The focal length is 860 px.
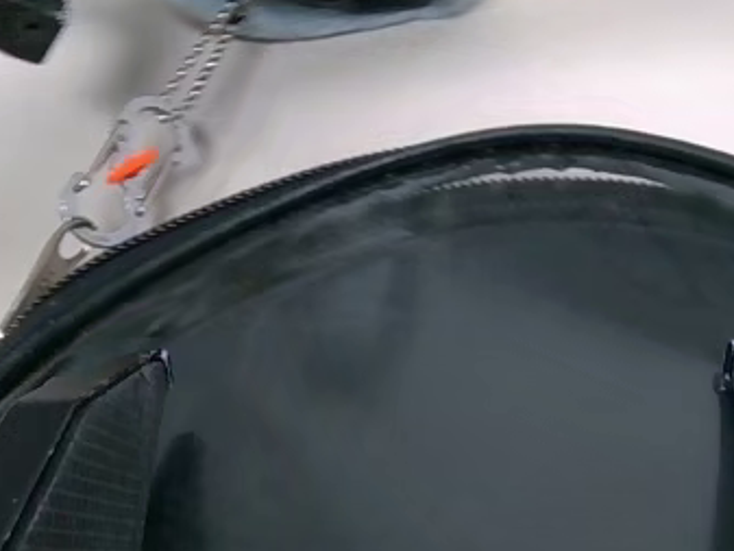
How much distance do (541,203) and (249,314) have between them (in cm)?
4.9

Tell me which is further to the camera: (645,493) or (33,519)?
(645,493)

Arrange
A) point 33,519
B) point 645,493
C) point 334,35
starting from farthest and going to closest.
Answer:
point 334,35 > point 645,493 > point 33,519

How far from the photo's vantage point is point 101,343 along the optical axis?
111 mm

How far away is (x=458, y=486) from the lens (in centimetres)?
10.5

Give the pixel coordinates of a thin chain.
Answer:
(186, 81)

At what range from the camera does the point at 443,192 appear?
0.13 m

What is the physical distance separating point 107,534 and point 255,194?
60 millimetres

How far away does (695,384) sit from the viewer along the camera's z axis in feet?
0.38

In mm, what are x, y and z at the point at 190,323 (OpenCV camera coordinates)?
(-25, 7, 120)

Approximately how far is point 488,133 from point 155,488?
0.07 meters

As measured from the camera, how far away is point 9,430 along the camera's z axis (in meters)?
0.07

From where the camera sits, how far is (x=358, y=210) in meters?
0.13

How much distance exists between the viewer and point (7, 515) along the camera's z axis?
0.213ft

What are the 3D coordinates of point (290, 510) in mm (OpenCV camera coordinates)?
(-9, 29, 103)

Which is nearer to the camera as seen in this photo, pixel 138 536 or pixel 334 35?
pixel 138 536

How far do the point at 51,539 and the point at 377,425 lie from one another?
2.02 inches

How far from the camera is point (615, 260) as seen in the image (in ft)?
0.43
